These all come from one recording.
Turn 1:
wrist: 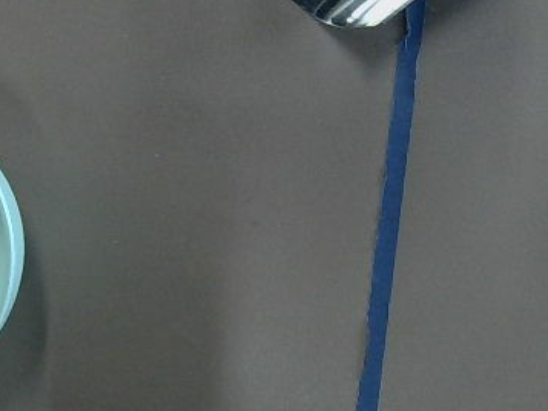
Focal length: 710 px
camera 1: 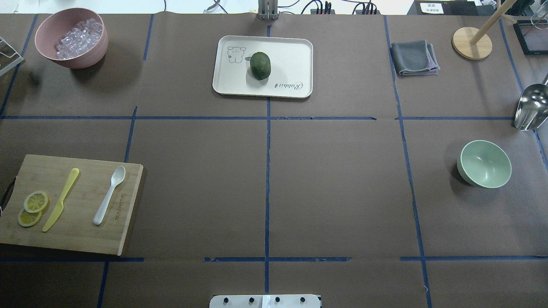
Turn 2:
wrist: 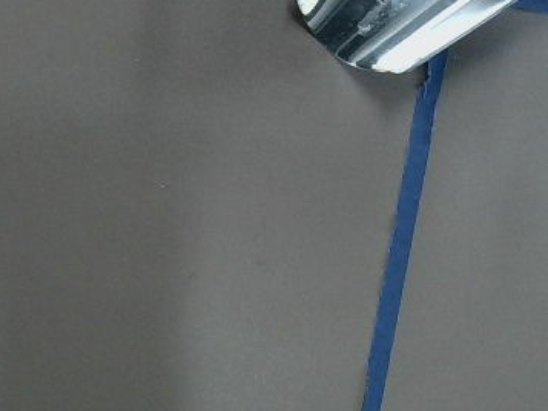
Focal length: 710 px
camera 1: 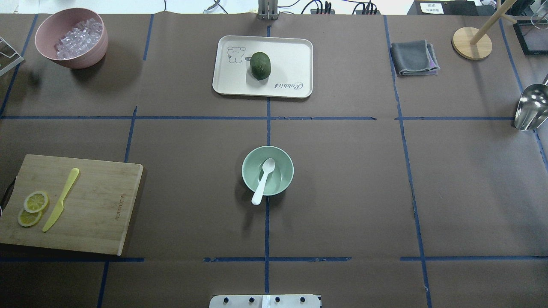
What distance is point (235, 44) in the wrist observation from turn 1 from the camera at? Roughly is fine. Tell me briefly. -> Its depth is about 13 inches.
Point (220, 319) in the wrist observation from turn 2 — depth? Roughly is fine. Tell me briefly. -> Roughly 13 inches.
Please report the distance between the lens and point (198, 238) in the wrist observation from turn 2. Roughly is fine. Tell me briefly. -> 13 inches or so.
